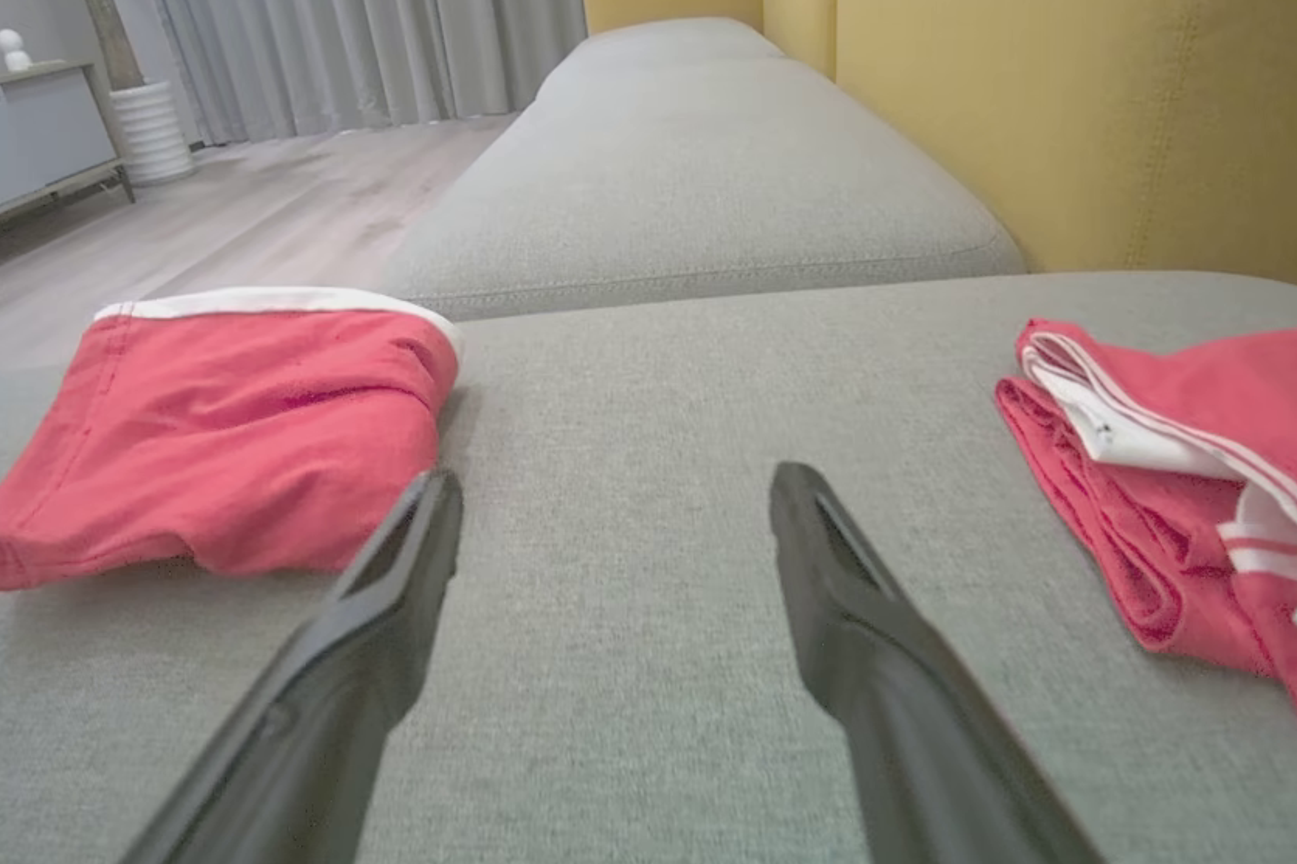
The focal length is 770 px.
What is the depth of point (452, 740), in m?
0.196
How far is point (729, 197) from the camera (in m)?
0.657
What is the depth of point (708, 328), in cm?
39.4
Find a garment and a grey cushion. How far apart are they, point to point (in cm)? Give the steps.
Garment: at (235, 439), depth ~ 27.2 cm
Grey cushion: at (689, 176), depth ~ 70.1 cm
Offset in the image plane ~ 31.5 cm
Depth offset = 70.1 - 27.2 = 42.9 cm
Straight-line distance = sqrt(offset in the image plane**2 + depth offset**2) = sqrt(31.5**2 + 42.9**2) = 53.2 cm
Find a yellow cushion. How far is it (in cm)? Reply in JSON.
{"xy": [1220, 20], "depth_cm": 44.7}
